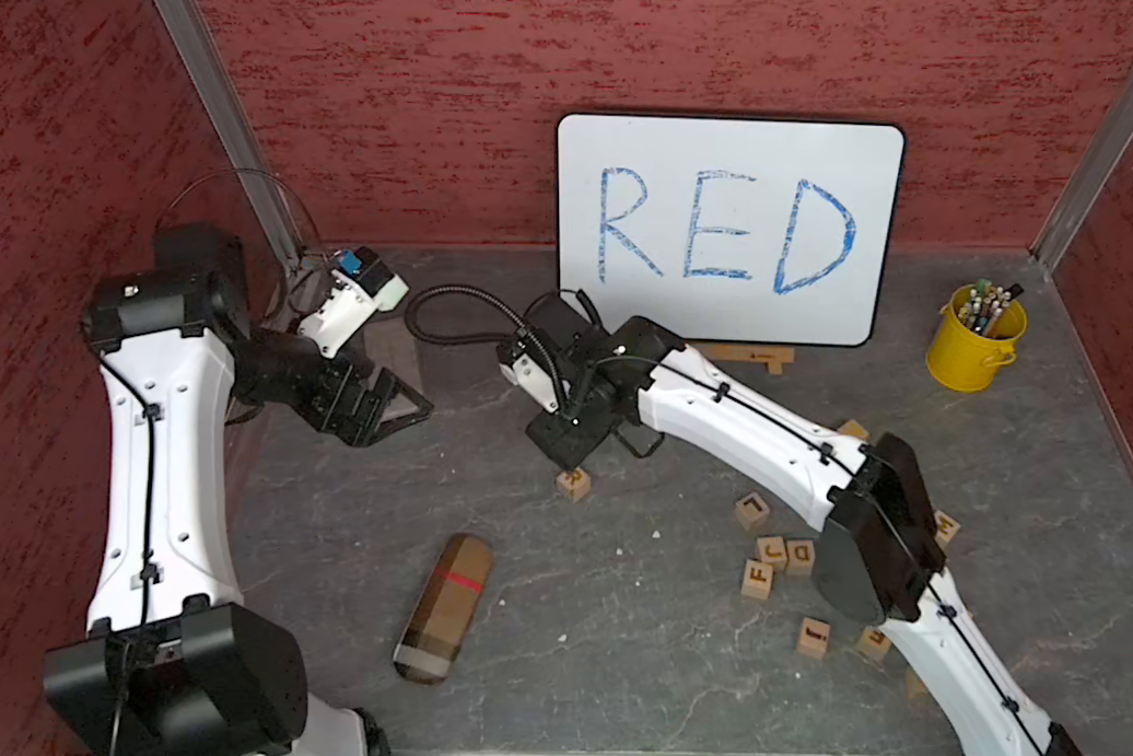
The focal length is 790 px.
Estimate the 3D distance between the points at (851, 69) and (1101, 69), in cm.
32.9
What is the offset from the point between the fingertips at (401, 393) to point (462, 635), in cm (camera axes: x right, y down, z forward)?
3.5, 26.6, 10.1
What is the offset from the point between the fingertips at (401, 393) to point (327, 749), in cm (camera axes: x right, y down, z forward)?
-1.4, 25.7, -14.5
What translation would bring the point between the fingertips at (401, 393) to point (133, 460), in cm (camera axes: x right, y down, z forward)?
-6.6, 1.3, -29.3
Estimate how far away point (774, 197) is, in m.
0.976
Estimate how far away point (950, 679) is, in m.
0.620
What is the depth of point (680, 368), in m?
0.646
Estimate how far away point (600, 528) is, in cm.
94.5
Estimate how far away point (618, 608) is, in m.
0.883
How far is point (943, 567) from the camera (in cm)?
61.6
